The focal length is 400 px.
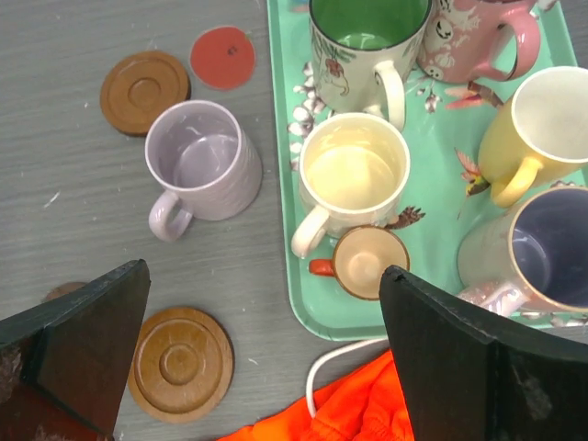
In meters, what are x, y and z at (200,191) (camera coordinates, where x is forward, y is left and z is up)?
(0.344, 0.082, 0.025)

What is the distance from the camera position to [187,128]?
40.4 centimetres

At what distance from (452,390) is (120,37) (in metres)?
0.547

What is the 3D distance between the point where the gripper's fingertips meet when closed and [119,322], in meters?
0.052

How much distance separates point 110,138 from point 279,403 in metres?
0.350

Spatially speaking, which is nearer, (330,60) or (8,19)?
(330,60)

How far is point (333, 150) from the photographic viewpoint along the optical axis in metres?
0.407

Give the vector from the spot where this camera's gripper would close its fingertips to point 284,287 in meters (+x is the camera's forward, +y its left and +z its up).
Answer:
(0.253, -0.002, -0.047)

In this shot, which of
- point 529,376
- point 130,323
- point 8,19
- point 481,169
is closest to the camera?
point 529,376

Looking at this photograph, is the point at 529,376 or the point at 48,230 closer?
the point at 529,376

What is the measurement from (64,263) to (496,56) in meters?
0.494

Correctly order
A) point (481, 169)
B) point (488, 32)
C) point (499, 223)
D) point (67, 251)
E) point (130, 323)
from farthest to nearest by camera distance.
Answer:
point (67, 251), point (481, 169), point (488, 32), point (499, 223), point (130, 323)

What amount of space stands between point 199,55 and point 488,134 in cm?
33.2

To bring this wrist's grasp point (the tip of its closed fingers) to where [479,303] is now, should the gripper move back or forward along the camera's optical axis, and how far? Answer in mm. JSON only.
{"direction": "forward", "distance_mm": 151}

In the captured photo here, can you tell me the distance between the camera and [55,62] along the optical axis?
491mm

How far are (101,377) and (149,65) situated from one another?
1.470ft

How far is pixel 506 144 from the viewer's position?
333mm

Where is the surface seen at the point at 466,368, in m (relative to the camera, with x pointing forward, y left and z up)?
(0.088, -0.037, -0.032)

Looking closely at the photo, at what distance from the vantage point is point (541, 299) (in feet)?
0.885

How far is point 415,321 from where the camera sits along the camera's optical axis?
11.6 cm

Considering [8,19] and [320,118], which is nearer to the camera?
[320,118]

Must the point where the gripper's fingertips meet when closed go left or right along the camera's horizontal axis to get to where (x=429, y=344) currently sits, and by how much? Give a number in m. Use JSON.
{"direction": "right", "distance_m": 0.048}

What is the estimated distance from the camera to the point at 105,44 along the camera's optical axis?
1.613ft

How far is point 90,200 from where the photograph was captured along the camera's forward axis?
441 mm

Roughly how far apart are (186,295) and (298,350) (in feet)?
0.416

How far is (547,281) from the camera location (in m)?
0.370

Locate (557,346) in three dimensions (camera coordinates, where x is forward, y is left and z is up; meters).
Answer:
(0.077, -0.049, -0.024)
